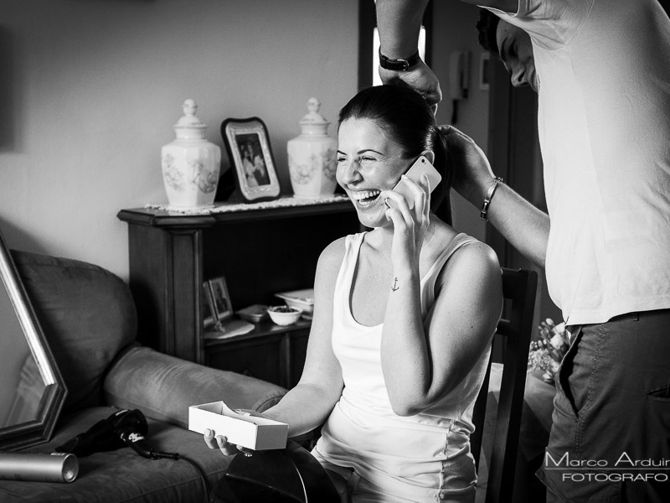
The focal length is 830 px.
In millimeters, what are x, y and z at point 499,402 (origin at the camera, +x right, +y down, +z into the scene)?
(349, 321, 1768)

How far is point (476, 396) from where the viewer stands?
178 cm

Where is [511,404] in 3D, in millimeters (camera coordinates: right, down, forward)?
(364, 316, 1722)

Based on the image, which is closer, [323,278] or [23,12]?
[323,278]

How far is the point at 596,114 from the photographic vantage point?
1328 millimetres

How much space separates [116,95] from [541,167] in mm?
2181

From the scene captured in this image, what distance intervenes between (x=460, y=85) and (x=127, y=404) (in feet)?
8.87

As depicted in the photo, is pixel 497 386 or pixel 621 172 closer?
pixel 621 172

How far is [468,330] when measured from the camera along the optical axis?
1.62 meters

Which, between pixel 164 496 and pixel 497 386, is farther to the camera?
pixel 497 386

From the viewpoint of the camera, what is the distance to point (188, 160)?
3022 millimetres

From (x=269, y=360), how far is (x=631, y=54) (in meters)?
2.31

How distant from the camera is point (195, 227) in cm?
300

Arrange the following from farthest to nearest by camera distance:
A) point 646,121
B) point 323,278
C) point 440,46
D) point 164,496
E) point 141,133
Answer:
point 440,46
point 141,133
point 164,496
point 323,278
point 646,121

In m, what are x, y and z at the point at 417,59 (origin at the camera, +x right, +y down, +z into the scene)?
(0.18, -0.41, 1.79)

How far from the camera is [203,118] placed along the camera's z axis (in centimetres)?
342

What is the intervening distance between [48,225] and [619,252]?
2.29 meters

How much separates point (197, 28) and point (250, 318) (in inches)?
47.2

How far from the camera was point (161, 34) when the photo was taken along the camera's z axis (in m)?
3.25

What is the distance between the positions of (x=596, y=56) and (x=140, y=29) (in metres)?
2.27

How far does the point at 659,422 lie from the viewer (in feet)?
4.23

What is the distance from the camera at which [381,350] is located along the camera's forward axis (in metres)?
1.62

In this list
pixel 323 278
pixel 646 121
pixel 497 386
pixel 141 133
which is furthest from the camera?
pixel 141 133
